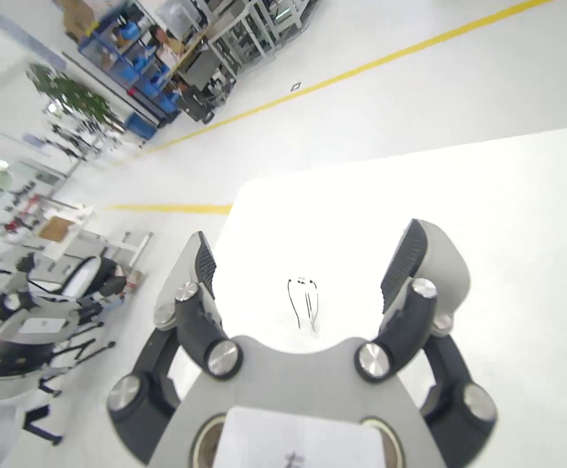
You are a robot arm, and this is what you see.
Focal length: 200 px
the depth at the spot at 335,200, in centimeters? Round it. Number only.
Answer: 47
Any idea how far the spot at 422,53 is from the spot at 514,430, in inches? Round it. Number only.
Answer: 84
